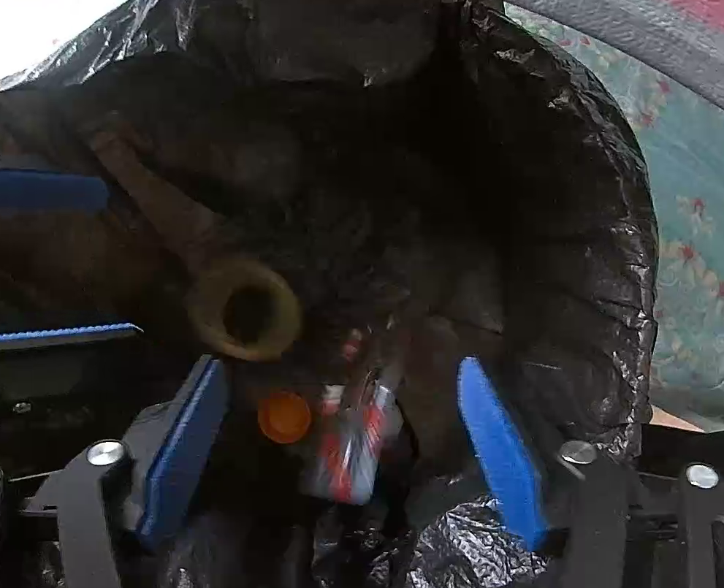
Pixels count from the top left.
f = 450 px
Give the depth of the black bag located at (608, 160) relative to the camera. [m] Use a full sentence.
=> From where the picture was taken, the black bag located at (608, 160) is about 0.080 m away.
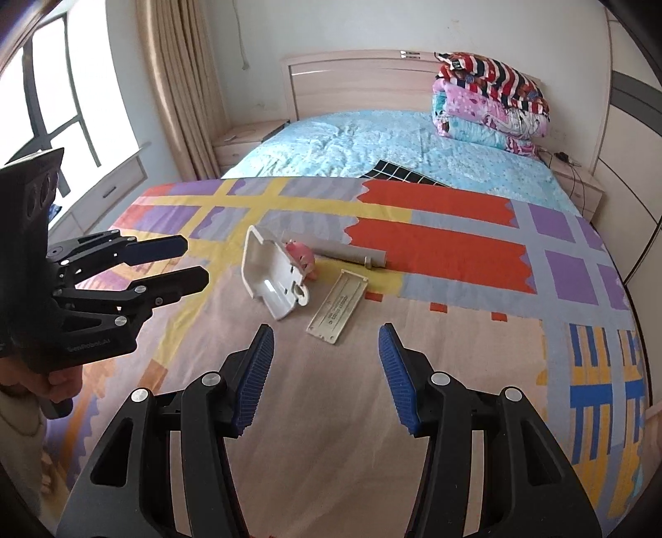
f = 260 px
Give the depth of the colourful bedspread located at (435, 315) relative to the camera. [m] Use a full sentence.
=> From where the picture was taken, the colourful bedspread located at (435, 315) is about 0.148 m away.
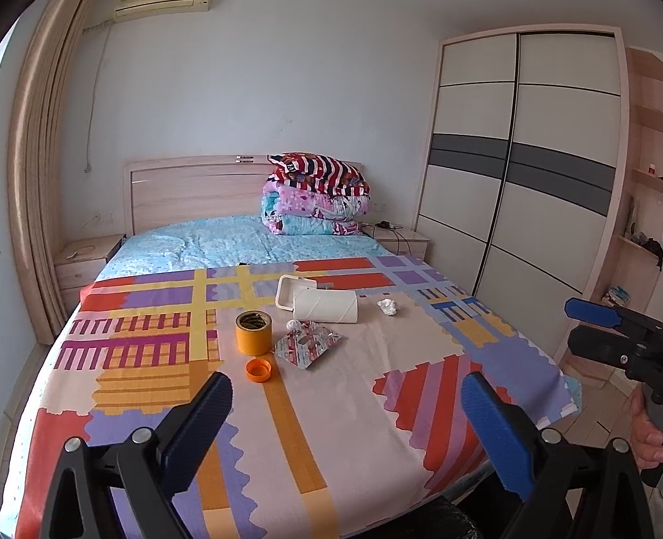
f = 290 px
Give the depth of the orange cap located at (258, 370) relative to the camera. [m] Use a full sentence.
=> From where the picture was taken, the orange cap located at (258, 370) is about 0.288 m away.
